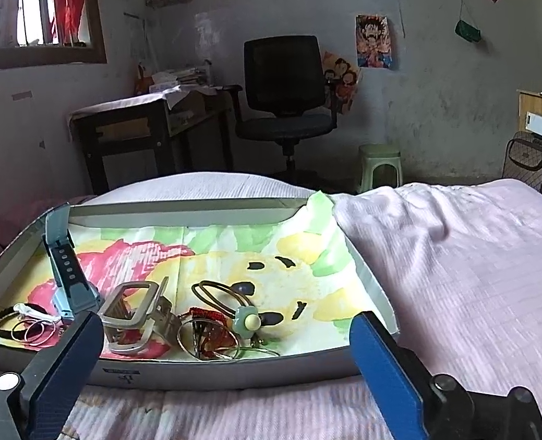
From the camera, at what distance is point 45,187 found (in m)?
0.862

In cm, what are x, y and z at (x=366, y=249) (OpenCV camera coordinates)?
(11.7, 3.5, 37.9)

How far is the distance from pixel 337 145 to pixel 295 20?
35.35 inches

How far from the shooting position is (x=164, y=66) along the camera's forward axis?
1.853m

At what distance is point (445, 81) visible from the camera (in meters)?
1.874

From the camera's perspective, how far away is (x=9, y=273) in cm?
24.8

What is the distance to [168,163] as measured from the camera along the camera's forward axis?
3.456ft

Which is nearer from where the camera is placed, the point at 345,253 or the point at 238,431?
the point at 238,431

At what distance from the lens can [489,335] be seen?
219 mm

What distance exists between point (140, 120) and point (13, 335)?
958 mm

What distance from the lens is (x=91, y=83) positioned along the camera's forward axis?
1115mm

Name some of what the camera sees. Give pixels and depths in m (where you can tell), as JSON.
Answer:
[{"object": "shallow grey box", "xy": [221, 374], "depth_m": 0.174}, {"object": "blue watch", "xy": [68, 279], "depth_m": 0.208}, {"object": "black braided bracelet", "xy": [5, 323]}, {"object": "pink bedspread", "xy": [482, 292], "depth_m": 0.274}]

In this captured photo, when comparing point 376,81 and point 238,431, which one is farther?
point 376,81

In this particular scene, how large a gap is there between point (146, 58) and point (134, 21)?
0.249 metres

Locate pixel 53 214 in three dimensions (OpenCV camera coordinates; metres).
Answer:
(-0.149, -0.005, 0.184)

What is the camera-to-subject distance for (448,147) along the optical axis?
2.070 metres

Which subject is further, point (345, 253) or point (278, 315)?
point (345, 253)

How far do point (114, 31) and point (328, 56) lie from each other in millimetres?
1316
